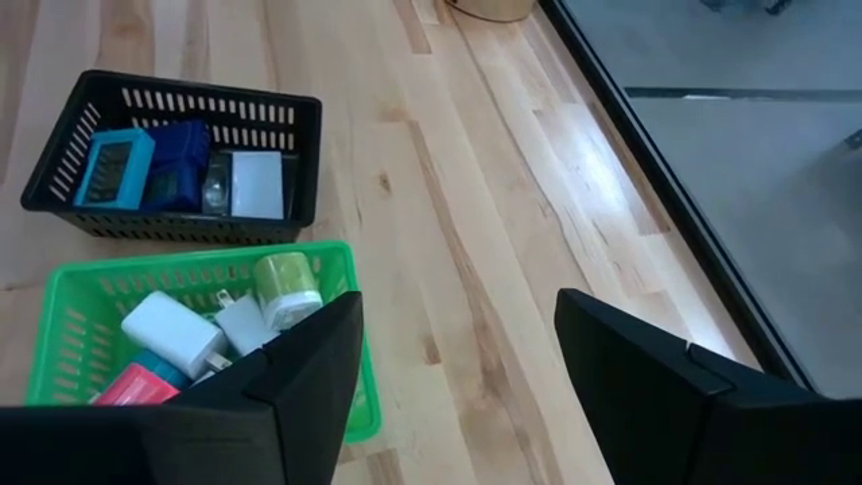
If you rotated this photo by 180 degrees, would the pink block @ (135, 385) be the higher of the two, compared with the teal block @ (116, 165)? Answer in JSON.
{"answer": "yes"}
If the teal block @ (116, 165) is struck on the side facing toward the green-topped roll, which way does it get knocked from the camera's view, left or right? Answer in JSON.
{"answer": "left"}
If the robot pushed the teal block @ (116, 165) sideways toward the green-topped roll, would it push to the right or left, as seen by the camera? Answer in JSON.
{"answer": "right"}
